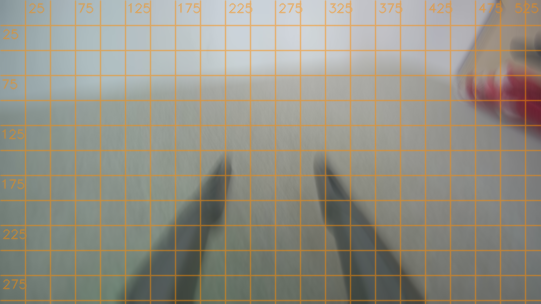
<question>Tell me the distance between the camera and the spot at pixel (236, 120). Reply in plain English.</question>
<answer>It's roughly 7.0 inches from the lens.</answer>
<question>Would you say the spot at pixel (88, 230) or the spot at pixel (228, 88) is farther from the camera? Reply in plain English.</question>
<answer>It's the spot at pixel (228, 88).</answer>
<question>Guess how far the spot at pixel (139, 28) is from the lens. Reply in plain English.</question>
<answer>Estimated at 14.1 inches.</answer>
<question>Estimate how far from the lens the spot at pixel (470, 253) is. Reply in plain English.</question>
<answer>I'd say 4.2 inches.</answer>
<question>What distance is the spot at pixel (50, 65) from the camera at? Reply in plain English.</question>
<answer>Maybe 12.7 inches.</answer>
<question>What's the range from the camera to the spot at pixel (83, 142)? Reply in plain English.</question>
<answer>Its depth is about 5.6 inches.</answer>
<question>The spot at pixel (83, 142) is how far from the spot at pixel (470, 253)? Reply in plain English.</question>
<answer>I get 10.1 inches.</answer>
